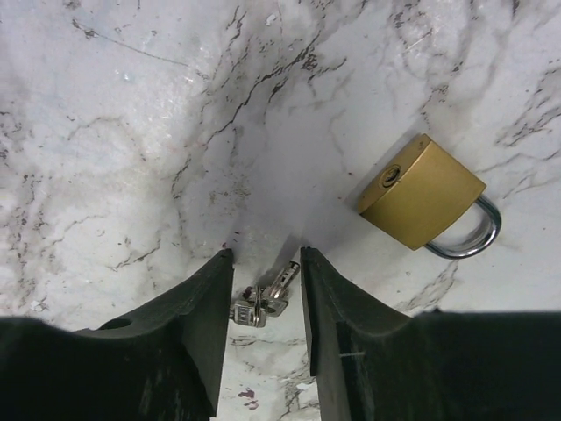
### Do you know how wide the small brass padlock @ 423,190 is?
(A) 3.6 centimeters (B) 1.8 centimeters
(A)

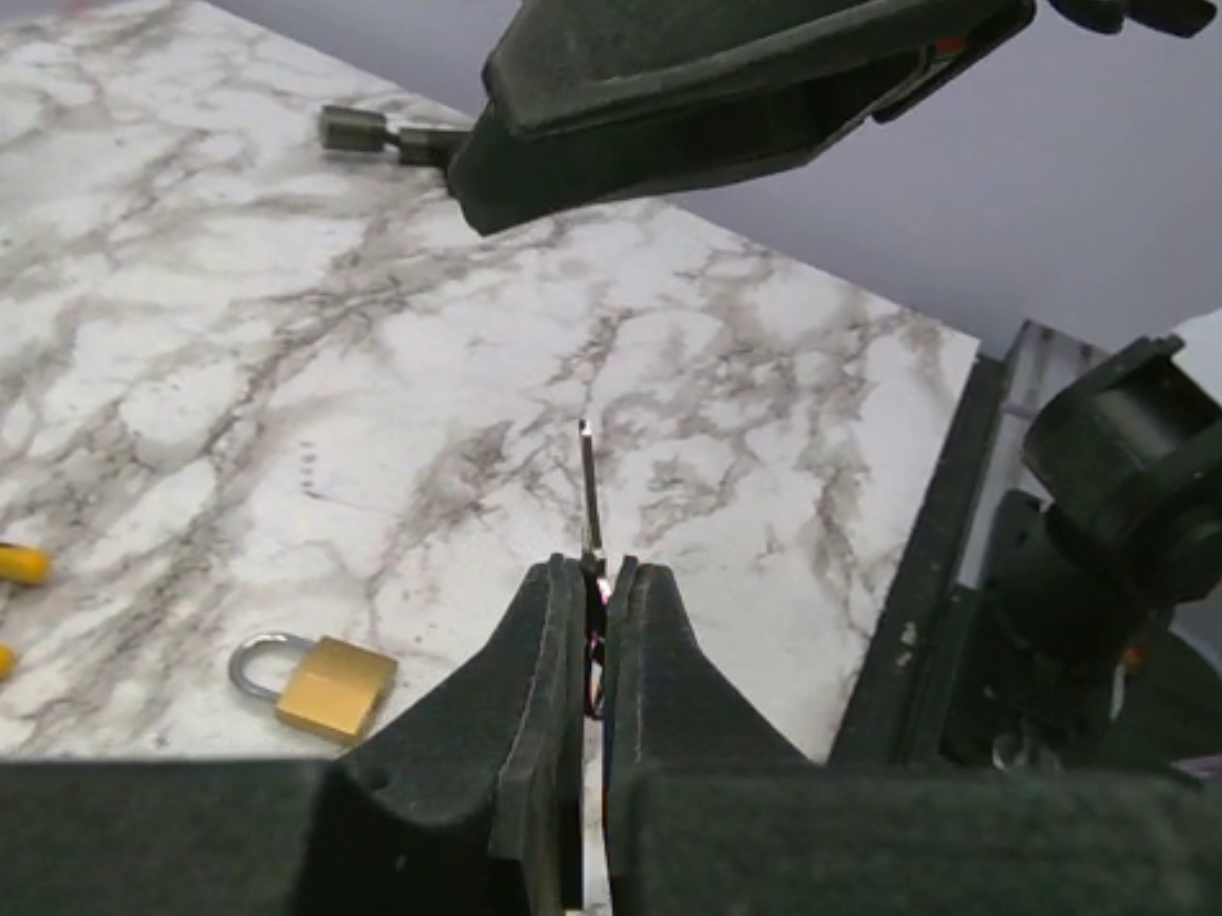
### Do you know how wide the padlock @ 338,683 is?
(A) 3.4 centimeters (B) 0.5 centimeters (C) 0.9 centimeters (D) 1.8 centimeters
(A)

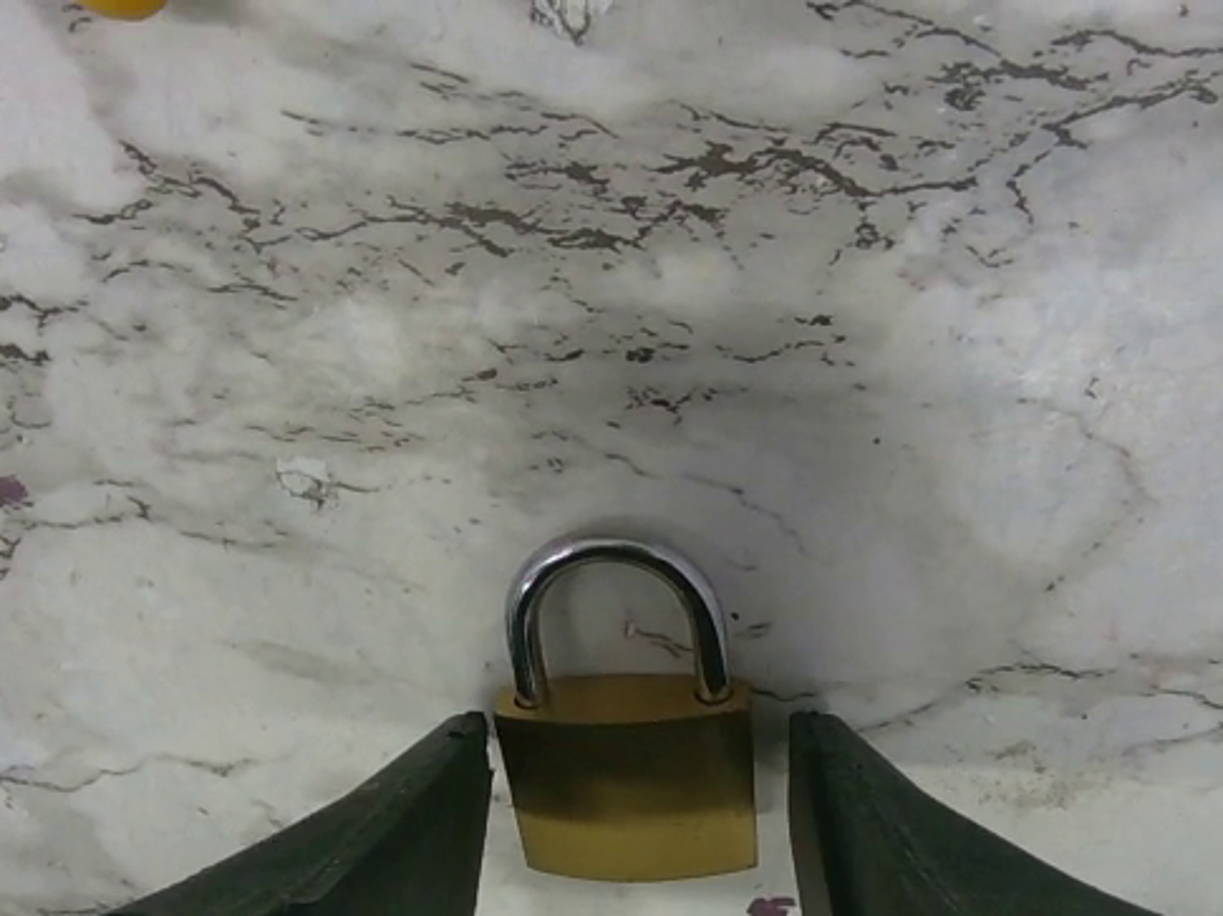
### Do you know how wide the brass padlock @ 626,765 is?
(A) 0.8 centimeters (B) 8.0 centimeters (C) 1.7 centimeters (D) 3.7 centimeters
(D)

